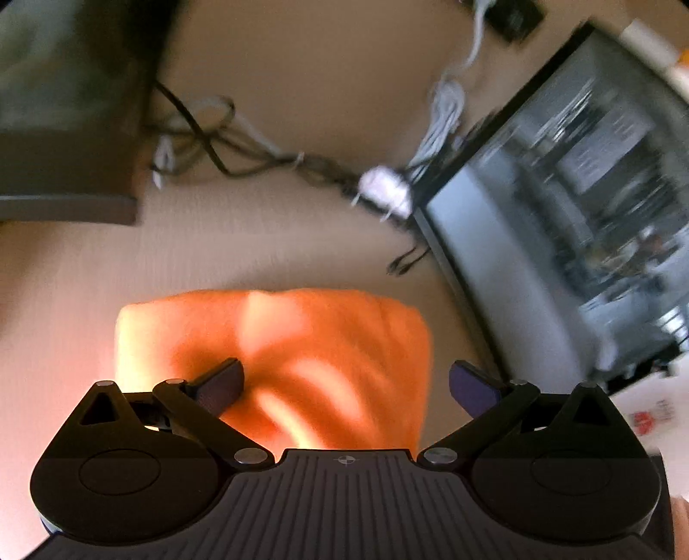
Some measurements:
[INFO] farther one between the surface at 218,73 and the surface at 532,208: the surface at 532,208
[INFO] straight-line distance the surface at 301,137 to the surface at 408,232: 7.6 in
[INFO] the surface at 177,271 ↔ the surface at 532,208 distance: 14.6 in
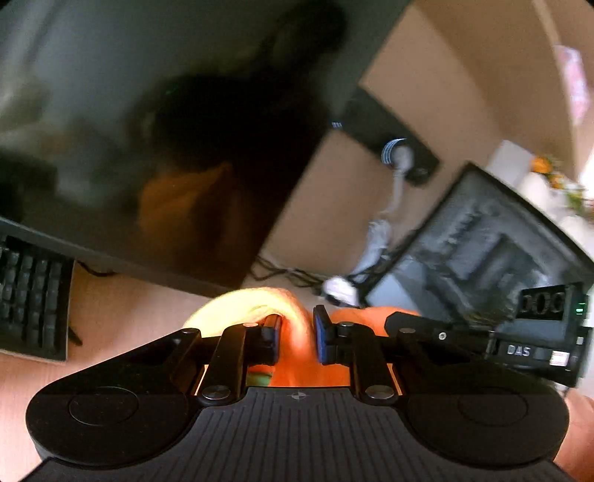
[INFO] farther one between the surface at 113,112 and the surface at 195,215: the surface at 195,215
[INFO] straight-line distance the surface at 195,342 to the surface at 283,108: 8.2 in
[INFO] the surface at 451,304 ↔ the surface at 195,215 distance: 17.7 in
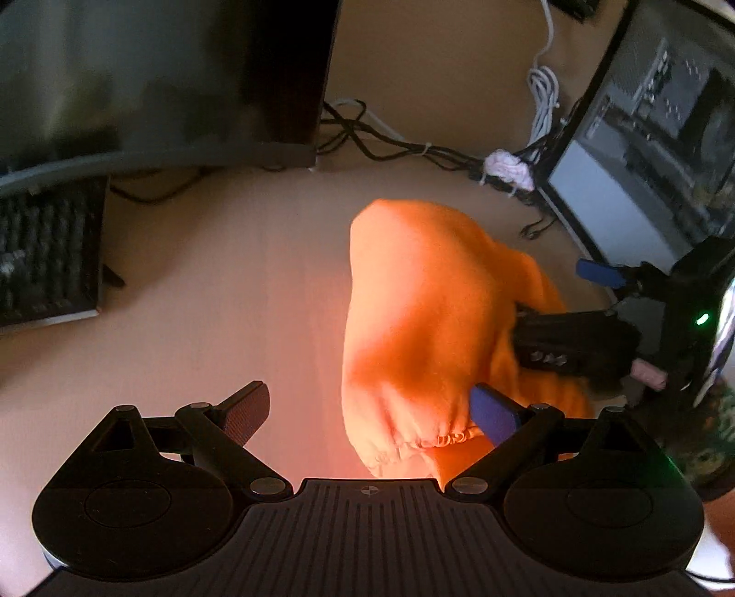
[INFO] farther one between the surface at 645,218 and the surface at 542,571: the surface at 645,218
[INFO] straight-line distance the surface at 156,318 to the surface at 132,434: 7.5 in
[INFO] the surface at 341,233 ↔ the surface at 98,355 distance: 9.5 in
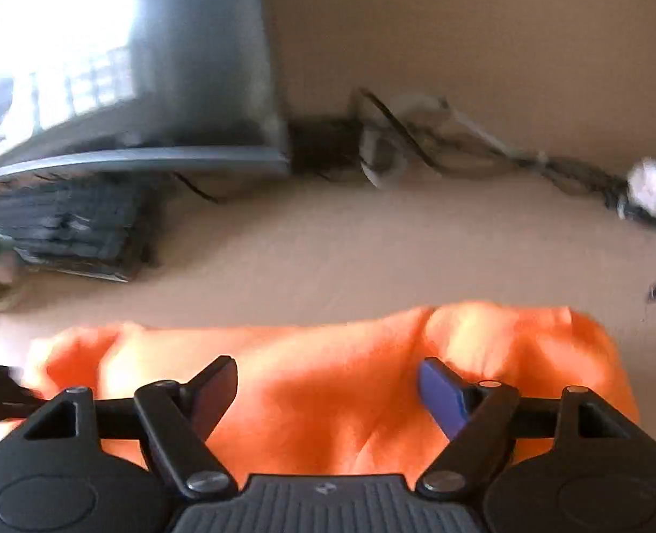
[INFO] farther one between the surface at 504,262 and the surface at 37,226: the surface at 37,226
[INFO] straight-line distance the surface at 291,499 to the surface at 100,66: 14.3 in
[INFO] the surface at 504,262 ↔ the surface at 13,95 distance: 22.3 in
